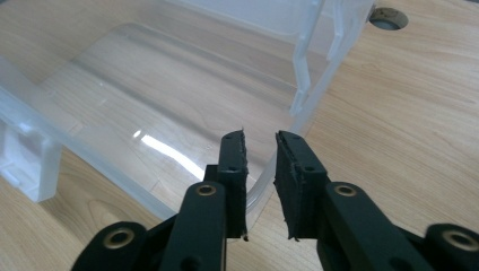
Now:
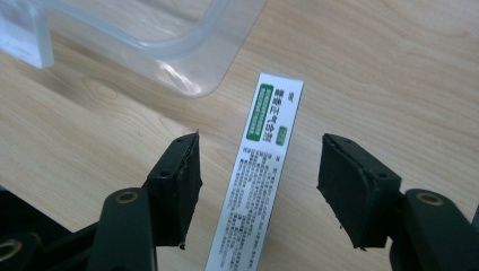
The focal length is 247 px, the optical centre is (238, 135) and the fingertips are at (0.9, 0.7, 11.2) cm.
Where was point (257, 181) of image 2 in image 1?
out of view
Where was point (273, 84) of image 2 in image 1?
out of view
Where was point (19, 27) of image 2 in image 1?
[28, 151]
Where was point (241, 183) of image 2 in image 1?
out of view
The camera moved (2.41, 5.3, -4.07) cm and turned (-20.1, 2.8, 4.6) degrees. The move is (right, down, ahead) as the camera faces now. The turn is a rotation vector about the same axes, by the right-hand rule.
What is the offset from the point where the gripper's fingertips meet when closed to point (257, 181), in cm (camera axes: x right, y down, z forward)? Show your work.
In image 1: out of view, so can't triangulate
Depth ≈ 13.8 cm
Right of the camera = (x - centre x) × depth / focal length = (257 - 238) × 13.8 / 247 = 1.1 cm
Down from the camera = (y - centre y) × depth / focal length = (181 - 135) × 13.8 / 247 = 2.6 cm
Offset = (right, down, depth) - fingertips = (1.1, 2.6, 13.8) - (0.9, 0.7, 11.2) = (0.2, 1.9, 2.6) cm
If I closed now, would that point be between the fingertips? no
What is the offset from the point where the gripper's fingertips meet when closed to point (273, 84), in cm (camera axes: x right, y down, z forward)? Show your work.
In image 1: out of view, so can't triangulate
Depth ≈ 14.9 cm
Right of the camera = (x - centre x) × depth / focal length = (273 - 238) × 14.9 / 247 = 2.1 cm
Down from the camera = (y - centre y) × depth / focal length = (84 - 135) × 14.9 / 247 = -3.1 cm
Offset = (right, down, depth) - fingertips = (2.1, -3.1, 14.9) - (0.9, 0.7, 11.2) = (1.2, -3.8, 3.7) cm
If I closed now, would that point be between the fingertips? no
